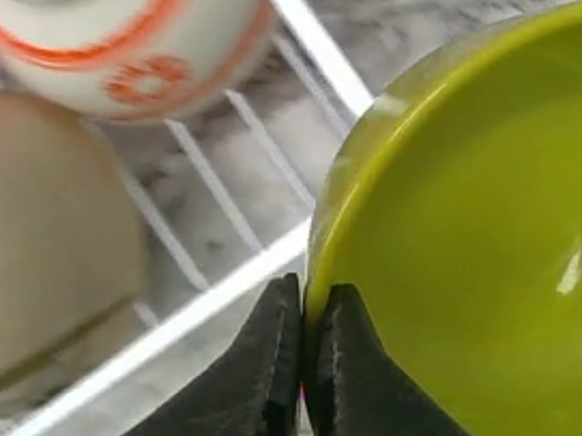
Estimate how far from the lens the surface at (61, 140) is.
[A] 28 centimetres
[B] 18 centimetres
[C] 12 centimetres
A
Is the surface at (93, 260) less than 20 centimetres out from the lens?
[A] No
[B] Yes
A
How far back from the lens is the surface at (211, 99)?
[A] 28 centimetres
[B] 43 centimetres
A
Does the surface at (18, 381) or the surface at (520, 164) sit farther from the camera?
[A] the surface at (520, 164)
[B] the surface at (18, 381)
B
